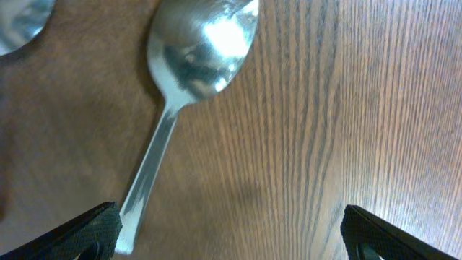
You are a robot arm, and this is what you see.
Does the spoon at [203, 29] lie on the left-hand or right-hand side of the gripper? left
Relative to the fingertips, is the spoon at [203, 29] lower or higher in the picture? higher
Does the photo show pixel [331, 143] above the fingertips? yes
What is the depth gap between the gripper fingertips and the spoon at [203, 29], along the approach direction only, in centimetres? 4
